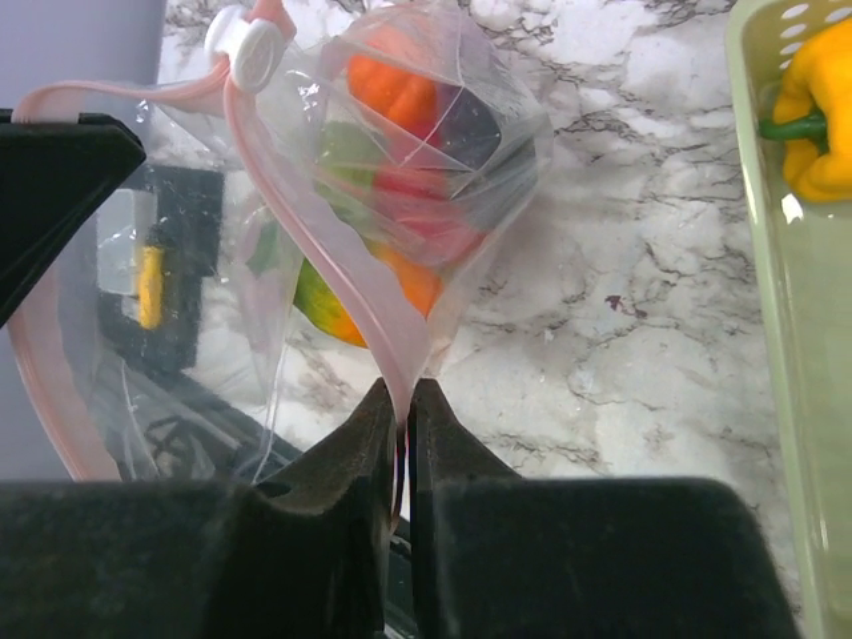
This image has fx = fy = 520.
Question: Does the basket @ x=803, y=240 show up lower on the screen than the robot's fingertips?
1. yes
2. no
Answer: 2

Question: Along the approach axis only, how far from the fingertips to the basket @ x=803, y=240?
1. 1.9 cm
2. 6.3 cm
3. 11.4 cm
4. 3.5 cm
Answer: 3

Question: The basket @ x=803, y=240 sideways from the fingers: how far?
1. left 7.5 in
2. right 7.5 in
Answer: 2

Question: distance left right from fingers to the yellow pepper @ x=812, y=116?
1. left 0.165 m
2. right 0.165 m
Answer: 2

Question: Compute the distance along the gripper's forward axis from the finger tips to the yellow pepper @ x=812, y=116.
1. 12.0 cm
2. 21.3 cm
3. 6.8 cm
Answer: 1

